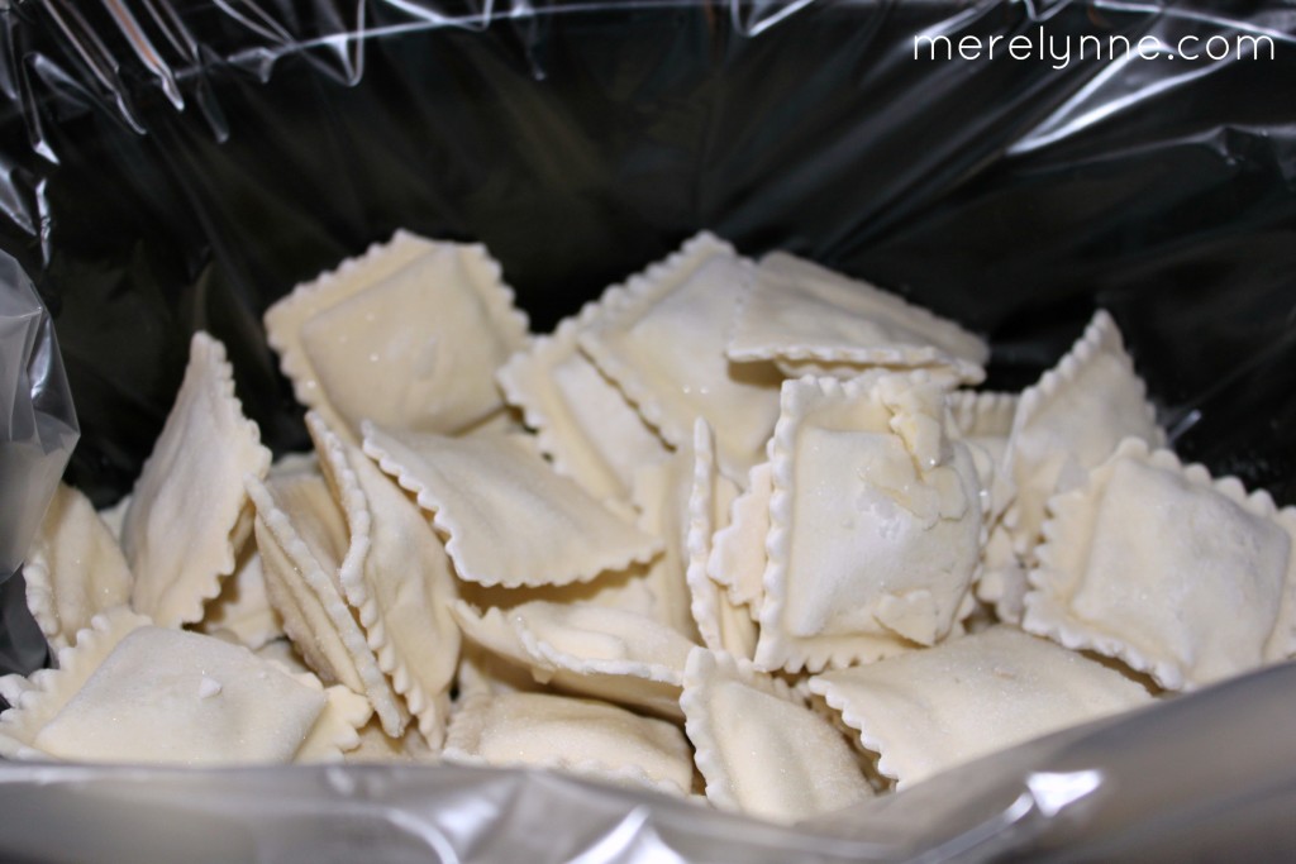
how far away is the frozen ravioli at (x=971, y=698) from the camera in this shot
~34.1 centimetres
